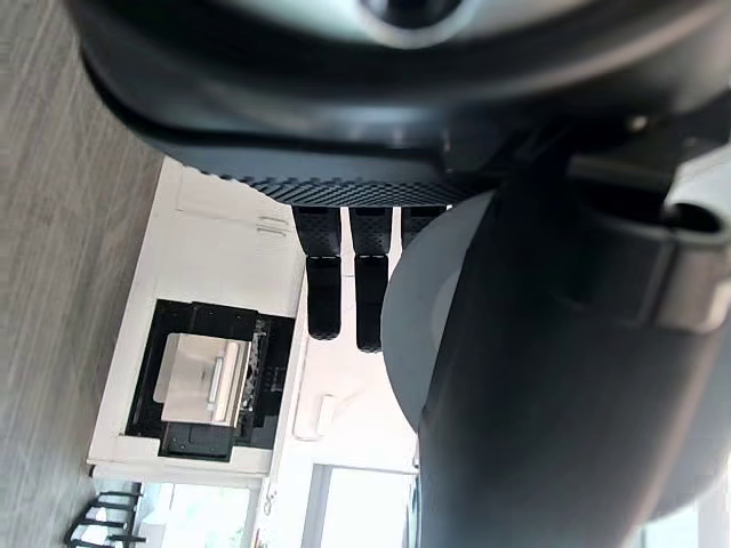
From the lens, point column 213, row 403 is about 117 centimeters away.
From the lens, the cup at pixel column 417, row 308 is about 8 centimeters away.
Between point column 394, row 208 and point column 190, row 400, the one lying at greater depth is point column 190, row 400.
The camera sees point column 23, row 65 at a depth of 86 centimeters.
From the viewpoint of this photo, point column 51, row 260 is 110 centimeters away.
Relative to the camera, point column 609, row 239 sits at a depth of 4 centimeters.
The range from the camera to point column 407, row 385 is 8 centimeters.
distance from the cup at pixel column 417, row 308 to point column 51, row 260 is roughly 147 centimeters
